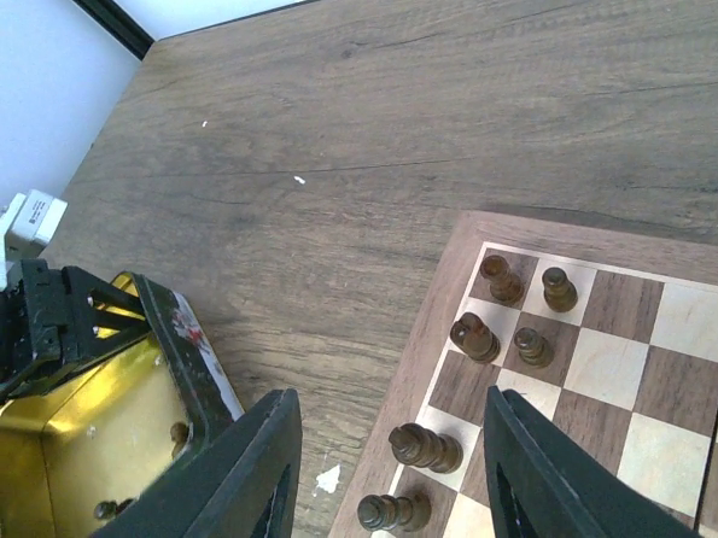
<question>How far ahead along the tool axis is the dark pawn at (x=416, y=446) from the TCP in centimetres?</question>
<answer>6.5</answer>
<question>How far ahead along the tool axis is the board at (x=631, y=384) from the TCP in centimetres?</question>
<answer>9.1</answer>
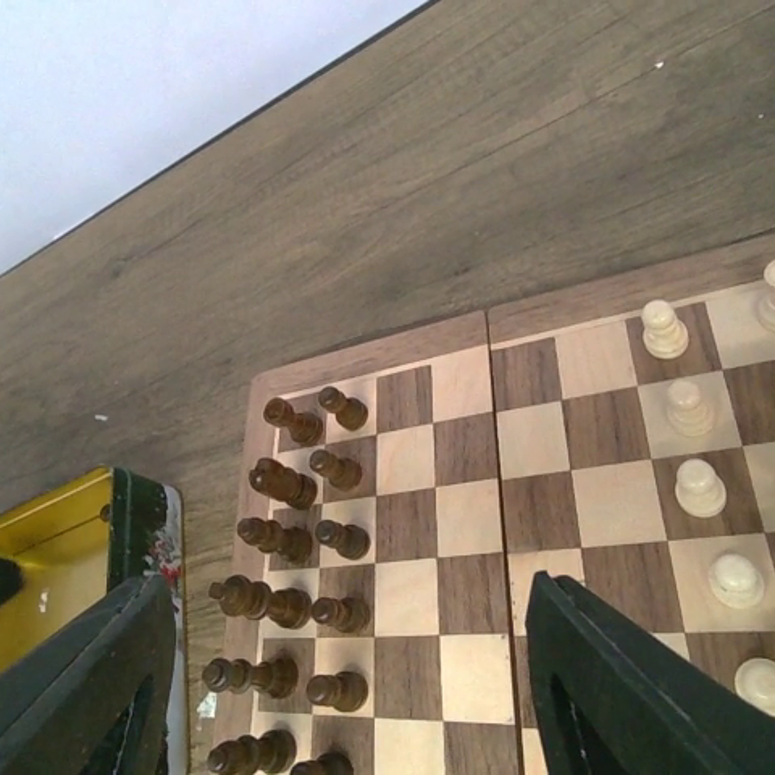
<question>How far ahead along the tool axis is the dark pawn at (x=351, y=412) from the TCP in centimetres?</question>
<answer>20.2</answer>
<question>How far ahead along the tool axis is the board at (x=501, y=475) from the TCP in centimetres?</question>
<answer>15.3</answer>
